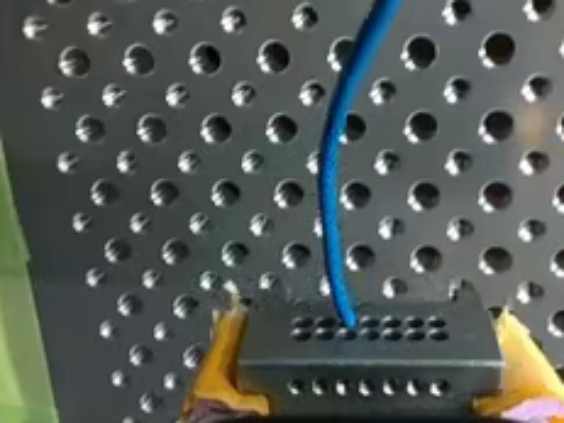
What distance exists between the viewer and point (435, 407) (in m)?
0.109

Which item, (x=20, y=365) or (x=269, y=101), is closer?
(x=269, y=101)

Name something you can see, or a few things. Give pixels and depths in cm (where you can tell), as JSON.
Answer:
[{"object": "grey connector", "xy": [374, 341], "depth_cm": 11.1}, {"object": "blue cable", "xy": [325, 199]}]

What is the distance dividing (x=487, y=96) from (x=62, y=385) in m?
0.184

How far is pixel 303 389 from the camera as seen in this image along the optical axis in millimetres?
110

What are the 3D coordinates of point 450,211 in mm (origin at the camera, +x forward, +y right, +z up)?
(206, 48, 0)

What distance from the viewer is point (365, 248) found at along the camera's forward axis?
0.735 ft

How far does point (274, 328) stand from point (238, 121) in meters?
0.108

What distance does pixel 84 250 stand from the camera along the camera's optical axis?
0.249 meters

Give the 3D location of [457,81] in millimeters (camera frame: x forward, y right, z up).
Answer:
(196, 47, 35)

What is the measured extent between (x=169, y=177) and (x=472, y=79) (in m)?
0.095

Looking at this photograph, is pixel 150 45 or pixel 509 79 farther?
pixel 150 45

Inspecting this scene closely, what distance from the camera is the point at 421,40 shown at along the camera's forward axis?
0.198 m

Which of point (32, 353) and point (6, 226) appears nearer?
point (6, 226)

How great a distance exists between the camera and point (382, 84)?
20.1 cm

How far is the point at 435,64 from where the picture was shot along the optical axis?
0.191 metres

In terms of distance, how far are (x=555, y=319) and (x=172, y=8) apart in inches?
5.58

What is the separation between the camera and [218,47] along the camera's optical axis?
0.679ft
